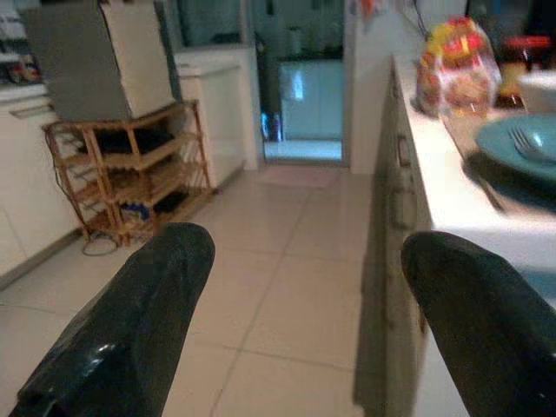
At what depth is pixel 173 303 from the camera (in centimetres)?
7.4

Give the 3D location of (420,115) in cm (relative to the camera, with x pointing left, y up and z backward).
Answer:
(-23.0, 15.4, -57.9)

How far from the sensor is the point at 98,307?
63 millimetres

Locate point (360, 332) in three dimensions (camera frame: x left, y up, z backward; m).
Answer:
(-0.239, -0.369, -1.057)

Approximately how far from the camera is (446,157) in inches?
16.22

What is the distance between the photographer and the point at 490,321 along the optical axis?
67 millimetres

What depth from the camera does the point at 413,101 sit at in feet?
2.218

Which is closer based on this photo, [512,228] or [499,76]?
[512,228]

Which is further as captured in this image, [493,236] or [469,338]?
[493,236]

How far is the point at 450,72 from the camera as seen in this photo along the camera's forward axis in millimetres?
520

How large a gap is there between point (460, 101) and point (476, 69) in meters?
0.048

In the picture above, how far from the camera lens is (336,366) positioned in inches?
37.92

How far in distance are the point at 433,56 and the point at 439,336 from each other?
563mm

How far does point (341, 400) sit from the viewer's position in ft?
2.888

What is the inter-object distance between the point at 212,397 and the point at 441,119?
83.6 centimetres

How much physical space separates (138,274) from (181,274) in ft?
0.036

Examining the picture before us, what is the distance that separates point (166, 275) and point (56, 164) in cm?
160.7

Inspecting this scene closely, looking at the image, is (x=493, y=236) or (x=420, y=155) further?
(x=420, y=155)

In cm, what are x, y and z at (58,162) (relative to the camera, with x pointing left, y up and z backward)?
(88.6, 18.8, -140.2)

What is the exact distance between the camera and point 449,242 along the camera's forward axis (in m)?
0.087

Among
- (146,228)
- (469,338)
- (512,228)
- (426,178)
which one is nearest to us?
(469,338)

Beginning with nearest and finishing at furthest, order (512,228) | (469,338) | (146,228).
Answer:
1. (469,338)
2. (512,228)
3. (146,228)

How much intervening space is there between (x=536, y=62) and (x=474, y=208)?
383 millimetres
